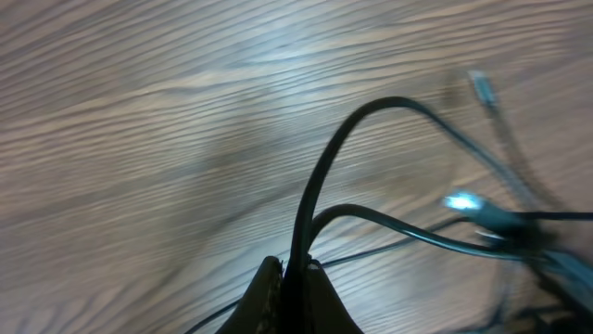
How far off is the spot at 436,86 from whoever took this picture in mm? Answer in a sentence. The distance from the camera to the spot at 436,86 is 286mm.
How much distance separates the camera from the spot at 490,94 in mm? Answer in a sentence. The spot at 490,94 appears at a camera distance of 294mm.
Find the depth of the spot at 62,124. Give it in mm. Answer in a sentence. From the lens, the spot at 62,124 is about 251mm away.
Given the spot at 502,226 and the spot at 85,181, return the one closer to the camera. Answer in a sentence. Depth-wise, of the spot at 502,226 and the spot at 85,181, the nearer is the spot at 85,181.
